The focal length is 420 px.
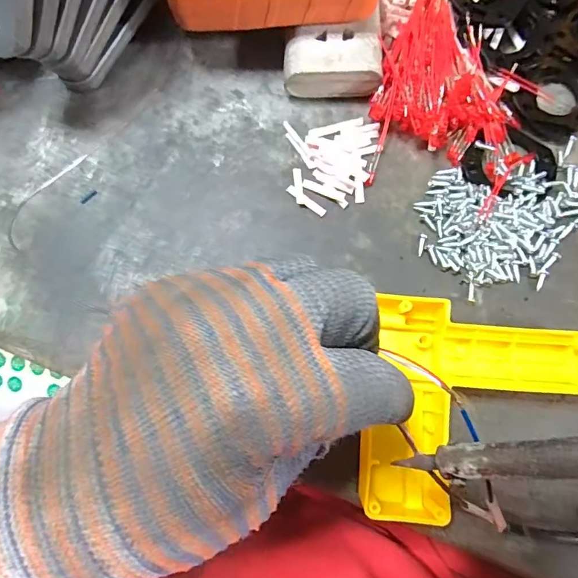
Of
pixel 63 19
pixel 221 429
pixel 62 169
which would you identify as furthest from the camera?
pixel 62 169

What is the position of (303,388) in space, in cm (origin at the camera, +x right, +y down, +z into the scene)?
(0.3, 2.5, 10.7)

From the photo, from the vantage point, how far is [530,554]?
9.34 inches

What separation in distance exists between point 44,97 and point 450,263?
11.50 inches

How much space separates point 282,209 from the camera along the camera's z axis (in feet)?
0.897

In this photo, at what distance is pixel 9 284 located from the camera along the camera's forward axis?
0.262 metres

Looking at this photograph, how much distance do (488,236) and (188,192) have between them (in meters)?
0.190

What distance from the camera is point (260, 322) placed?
11.3cm

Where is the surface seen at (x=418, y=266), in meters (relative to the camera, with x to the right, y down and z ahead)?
(0.081, -0.015, 0.268)

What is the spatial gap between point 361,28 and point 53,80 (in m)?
0.210

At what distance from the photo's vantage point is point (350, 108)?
0.951 feet

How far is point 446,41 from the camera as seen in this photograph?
27.1 centimetres

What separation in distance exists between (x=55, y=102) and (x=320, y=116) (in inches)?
7.18

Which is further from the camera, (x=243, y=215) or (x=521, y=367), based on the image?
(x=243, y=215)

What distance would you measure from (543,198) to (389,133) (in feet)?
0.346

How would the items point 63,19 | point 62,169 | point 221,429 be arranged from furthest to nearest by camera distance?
point 62,169 → point 63,19 → point 221,429

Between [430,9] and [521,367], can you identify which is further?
[430,9]

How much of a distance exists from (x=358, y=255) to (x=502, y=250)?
8.8 cm

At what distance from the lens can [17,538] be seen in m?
0.104

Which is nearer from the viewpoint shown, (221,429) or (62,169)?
(221,429)

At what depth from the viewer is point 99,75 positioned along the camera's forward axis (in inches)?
11.11

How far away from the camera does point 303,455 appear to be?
139mm

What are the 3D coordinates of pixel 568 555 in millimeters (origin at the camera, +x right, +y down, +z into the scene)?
(152, 146, 237)
